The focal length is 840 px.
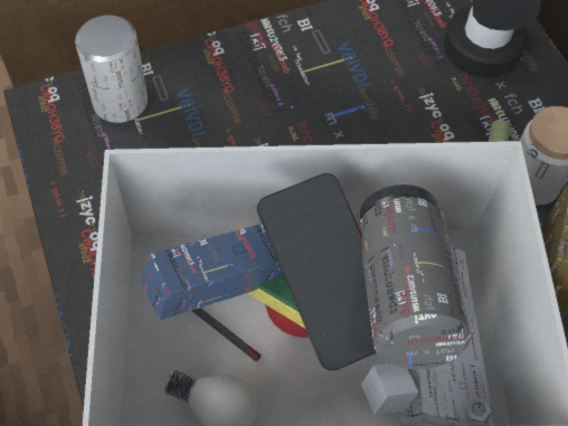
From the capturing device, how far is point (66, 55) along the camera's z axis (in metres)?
1.32

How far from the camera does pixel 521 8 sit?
92.3 centimetres

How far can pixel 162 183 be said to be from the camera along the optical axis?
2.661ft

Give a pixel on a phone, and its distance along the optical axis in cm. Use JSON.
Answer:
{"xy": [322, 266], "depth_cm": 73.0}

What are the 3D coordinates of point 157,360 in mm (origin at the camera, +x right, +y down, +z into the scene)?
(-127, 147, 841)

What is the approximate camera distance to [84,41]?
88.1 centimetres

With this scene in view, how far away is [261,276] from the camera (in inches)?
29.78

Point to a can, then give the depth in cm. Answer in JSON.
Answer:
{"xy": [112, 67], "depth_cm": 88.4}

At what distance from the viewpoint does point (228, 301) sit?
87.4cm

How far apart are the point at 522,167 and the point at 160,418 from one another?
412mm

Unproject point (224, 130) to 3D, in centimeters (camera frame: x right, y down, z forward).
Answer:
(-7.0, -9.7, 97.8)

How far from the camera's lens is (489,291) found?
2.887 feet

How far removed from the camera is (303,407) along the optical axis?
82.5cm

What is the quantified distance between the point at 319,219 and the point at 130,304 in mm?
248

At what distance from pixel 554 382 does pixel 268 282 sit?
25.2 centimetres

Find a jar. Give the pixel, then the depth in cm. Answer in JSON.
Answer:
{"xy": [412, 280], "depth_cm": 67.3}
